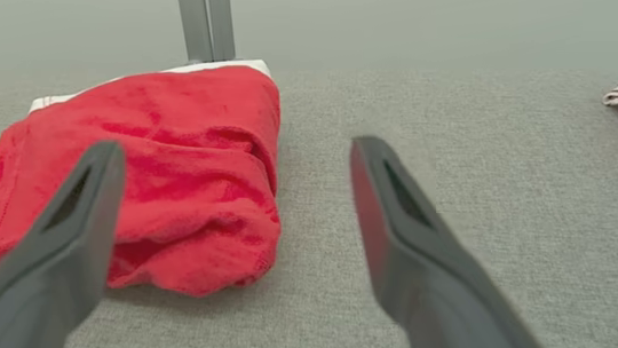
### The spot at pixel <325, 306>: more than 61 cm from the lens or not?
No

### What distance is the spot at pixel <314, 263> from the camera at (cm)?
Close to 28.2 cm.

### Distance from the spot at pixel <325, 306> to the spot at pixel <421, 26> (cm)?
Looks like 59.0 cm.

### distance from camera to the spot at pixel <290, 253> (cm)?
That's 28.7 cm.

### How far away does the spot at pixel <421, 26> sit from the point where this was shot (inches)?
I'd estimate 30.5 in.

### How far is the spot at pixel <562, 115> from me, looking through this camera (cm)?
It's about 39.9 cm away.

